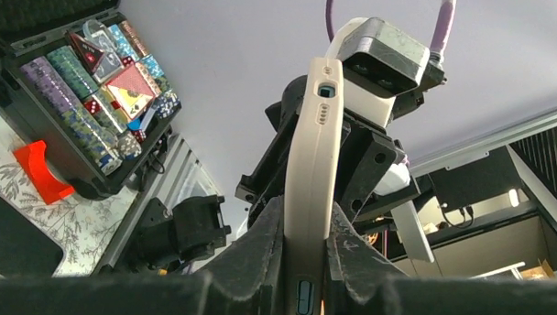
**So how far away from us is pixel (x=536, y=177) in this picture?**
456.0 cm

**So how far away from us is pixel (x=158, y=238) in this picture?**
60.2 cm

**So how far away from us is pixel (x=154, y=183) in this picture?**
73.0 cm

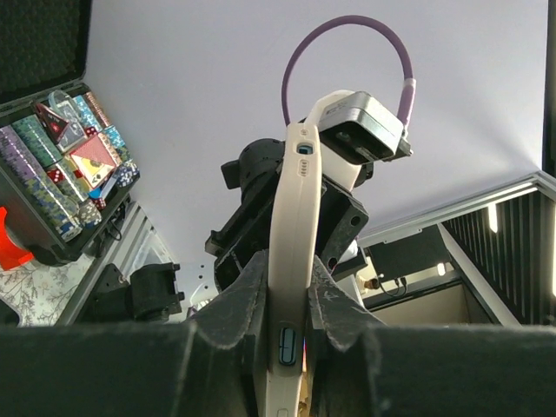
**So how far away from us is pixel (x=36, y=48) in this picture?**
58.0 cm

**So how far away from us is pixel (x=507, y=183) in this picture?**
89.4 cm

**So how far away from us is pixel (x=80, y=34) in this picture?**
68.9 cm

